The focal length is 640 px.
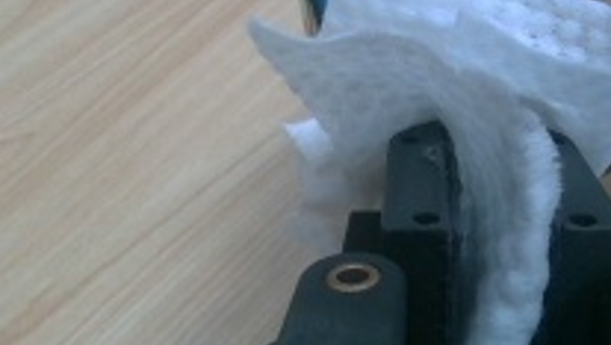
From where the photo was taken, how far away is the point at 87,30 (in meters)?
0.27

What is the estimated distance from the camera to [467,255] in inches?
3.34

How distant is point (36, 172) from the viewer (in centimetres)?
22.7

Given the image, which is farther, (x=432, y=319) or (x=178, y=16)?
(x=178, y=16)

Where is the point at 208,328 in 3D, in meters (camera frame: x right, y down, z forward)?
(-0.026, 0.043, 0.186)

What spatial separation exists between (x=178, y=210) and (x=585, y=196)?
15.3cm

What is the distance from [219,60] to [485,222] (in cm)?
17.9

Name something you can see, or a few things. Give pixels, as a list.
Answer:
- white wet wipe (485, 81)

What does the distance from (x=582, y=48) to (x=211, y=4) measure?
0.20 metres

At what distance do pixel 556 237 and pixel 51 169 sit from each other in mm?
191

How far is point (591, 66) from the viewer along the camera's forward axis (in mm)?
82

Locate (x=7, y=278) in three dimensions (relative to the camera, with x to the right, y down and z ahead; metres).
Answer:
(-0.086, 0.031, 0.206)

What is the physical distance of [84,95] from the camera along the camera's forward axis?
0.24 meters

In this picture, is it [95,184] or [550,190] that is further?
[95,184]

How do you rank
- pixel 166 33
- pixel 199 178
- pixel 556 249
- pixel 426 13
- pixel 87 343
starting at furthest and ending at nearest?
pixel 166 33, pixel 199 178, pixel 87 343, pixel 426 13, pixel 556 249

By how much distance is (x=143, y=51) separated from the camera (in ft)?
0.83

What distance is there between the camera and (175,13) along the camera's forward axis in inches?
10.39

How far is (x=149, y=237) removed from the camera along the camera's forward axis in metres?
0.21
